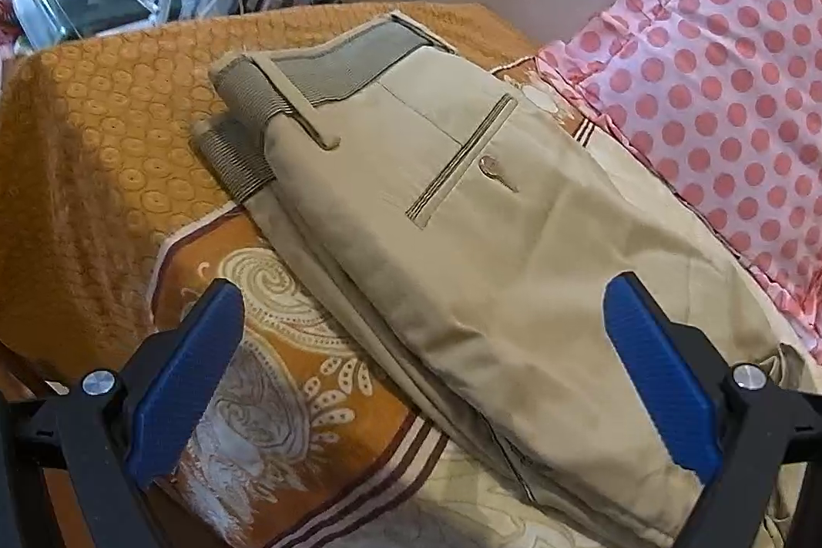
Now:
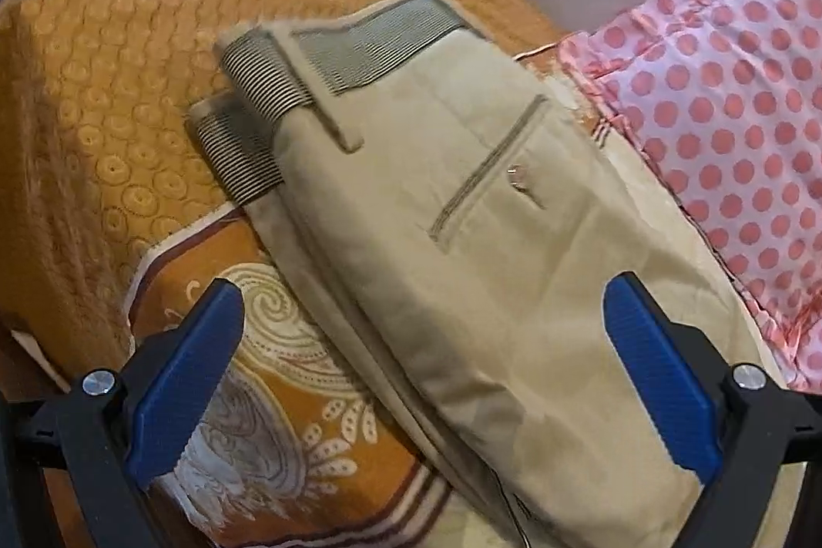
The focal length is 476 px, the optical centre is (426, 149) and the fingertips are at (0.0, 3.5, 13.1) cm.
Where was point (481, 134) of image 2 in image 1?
[451, 131]
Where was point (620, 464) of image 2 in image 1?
[613, 413]
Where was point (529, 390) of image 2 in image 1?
[513, 344]
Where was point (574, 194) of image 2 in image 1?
[545, 177]
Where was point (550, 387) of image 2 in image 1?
[535, 343]
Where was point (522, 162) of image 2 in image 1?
[491, 152]
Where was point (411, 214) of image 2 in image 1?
[387, 197]
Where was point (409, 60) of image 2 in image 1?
[381, 75]
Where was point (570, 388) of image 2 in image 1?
[556, 345]
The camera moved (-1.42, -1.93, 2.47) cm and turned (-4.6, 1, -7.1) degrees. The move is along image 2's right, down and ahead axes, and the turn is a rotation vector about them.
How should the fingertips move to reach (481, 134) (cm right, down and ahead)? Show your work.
Same point in image 1: (451, 131)
Lens distortion: small
Without the rotation = (451, 131) rotated by (4.6, -1, 7.1) degrees = (447, 95)
Shift in y = 95 - 134 = -39 px
Pixels from centre = 95 - 149 = -54 px
Depth = (focal length * move down - pixels from centre * move ahead) / shift = (476 * (-1.93) - (-54) * 2.47) / (-39) = (-918.68 - (-133.38)) / (-39) = -785.3 / (-39) = 20.1 cm
Right of the camera = (x - centre x) * depth / focal length = (481 - 426) * 20.1 / 476 = 2.3 cm
Down from the camera = (y - centre y) * depth / focal length = (134 - 149) * 20.1 / 476 = -0.6 cm
Offset = (right, down, depth) - fingertips = (2.3, -0.6, 20.1) - (0.0, 3.5, 13.1) = (2.3, -4.1, 7.0) cm
If I closed now, would that point be between the fingertips? no
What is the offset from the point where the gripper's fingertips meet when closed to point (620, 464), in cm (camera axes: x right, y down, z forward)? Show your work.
Same point in image 1: (613, 413)
Lens distortion: too large to triangulate
Depth by eye: about 13.7 cm
Right of the camera: about 7.2 cm
Down from the camera: about 11.7 cm
Offset = (right, down, depth) - fingertips = (7.2, 11.7, 13.7) - (0.0, 3.5, 13.1) = (7.2, 8.2, 0.6) cm
If I closed now, would that point be between the fingertips? no
